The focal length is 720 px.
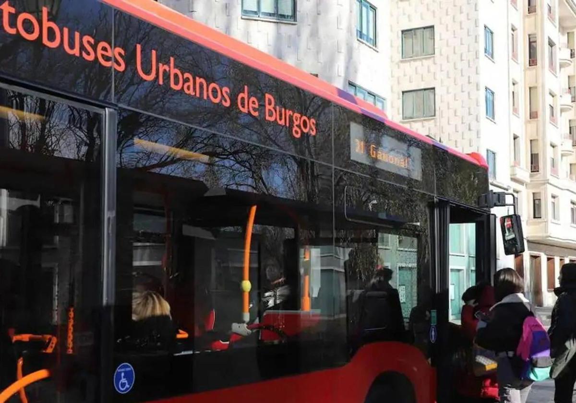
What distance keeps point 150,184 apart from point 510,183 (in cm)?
3412

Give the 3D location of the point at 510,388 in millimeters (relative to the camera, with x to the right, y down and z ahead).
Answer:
(1698, 1427, 5504)

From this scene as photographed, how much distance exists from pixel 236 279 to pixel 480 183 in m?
3.94

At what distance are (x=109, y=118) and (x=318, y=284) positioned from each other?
5.99 feet

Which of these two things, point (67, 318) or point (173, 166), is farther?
point (173, 166)

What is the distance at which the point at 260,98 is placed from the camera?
388 cm

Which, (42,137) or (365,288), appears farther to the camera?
(365,288)

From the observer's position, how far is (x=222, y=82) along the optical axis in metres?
3.59

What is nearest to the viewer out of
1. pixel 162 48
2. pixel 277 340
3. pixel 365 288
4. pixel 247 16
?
pixel 162 48

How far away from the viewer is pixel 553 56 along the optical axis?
4228 cm

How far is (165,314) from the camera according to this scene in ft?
10.3

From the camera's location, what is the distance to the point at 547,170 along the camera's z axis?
38.8 metres

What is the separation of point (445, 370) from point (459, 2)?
28.7 meters

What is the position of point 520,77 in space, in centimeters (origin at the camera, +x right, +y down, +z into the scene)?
(1243, -662, 3862)

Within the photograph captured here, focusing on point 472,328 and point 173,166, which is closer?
point 173,166

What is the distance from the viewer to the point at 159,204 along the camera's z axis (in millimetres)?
3178

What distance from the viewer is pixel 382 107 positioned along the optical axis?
24.2 metres

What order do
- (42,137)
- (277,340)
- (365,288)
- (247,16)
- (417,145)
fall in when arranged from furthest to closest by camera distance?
(247,16) > (417,145) > (365,288) > (277,340) > (42,137)

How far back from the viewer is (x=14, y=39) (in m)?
2.54

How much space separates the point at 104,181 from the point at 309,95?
5.92 ft

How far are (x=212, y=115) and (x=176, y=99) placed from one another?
0.26 m

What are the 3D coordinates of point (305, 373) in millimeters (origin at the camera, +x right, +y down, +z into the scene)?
(99, 972, 4062)

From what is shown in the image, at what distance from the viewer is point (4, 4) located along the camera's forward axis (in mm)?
2518
